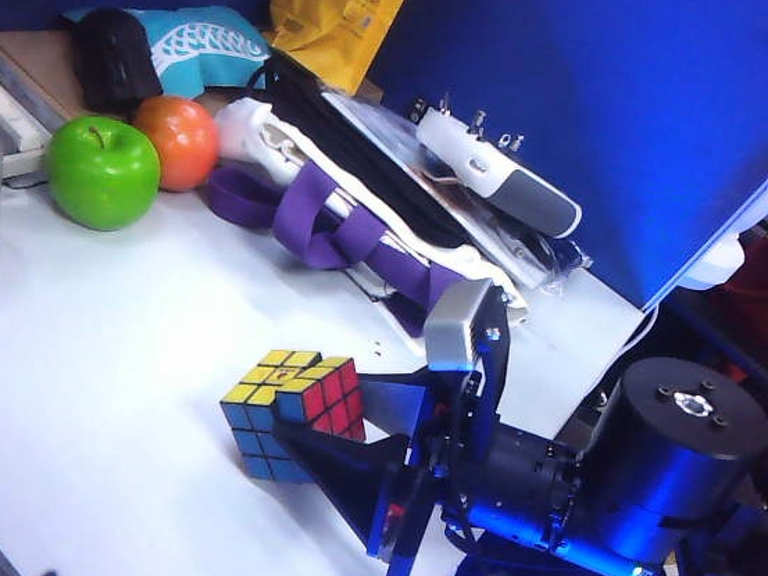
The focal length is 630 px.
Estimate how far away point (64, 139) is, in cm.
45.0
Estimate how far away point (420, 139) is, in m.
0.675
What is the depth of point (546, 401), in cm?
55.3
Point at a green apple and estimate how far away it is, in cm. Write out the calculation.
Pixel: (103, 164)
Edges: (84, 224), (118, 121)
Apparent span = √((118 - 84)² + (224 - 121)²) = 108 px
True span ≈ 8.1 cm
Distance from the camera = focal length · true span / apparent span = 630 · 8.1 / 108 = 47.2 cm
